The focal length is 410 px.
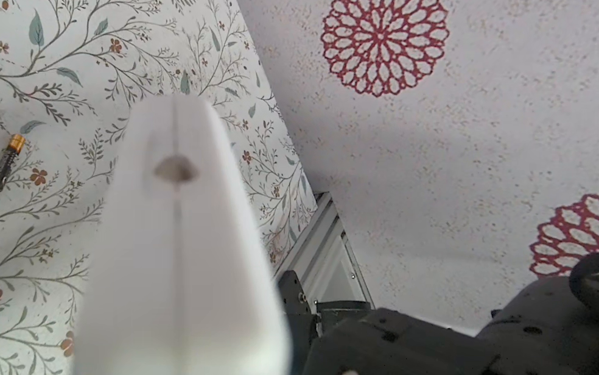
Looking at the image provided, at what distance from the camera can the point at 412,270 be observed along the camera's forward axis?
79.1 cm

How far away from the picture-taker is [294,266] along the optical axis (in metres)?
0.607

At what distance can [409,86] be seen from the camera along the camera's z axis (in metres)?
0.671

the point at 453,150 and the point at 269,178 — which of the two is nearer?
the point at 269,178

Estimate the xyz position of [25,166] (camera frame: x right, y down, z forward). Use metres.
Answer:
(-0.209, -0.014, 0.272)

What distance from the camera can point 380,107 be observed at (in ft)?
2.278

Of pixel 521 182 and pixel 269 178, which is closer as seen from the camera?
pixel 269 178

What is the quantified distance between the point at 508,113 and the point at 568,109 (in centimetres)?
5.9

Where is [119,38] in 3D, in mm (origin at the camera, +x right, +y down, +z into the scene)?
(-186, -147, 386)

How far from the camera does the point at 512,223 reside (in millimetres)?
710

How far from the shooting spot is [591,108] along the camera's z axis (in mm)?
622

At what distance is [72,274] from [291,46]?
1.701 ft

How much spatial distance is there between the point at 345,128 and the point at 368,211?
14.4cm

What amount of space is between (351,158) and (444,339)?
0.589m

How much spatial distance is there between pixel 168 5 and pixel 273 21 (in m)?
0.249

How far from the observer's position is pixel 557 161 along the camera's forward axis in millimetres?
659

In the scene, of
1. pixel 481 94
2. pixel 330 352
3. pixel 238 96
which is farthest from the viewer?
pixel 481 94

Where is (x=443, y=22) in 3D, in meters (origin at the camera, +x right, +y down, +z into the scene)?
(0.186, -0.215, 0.624)

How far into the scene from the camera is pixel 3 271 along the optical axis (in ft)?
0.812

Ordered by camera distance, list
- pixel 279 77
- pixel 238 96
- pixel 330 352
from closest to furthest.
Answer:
1. pixel 330 352
2. pixel 238 96
3. pixel 279 77

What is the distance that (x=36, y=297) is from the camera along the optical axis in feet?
0.876

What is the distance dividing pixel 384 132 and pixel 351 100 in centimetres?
6.9

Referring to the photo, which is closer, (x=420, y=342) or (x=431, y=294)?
(x=420, y=342)
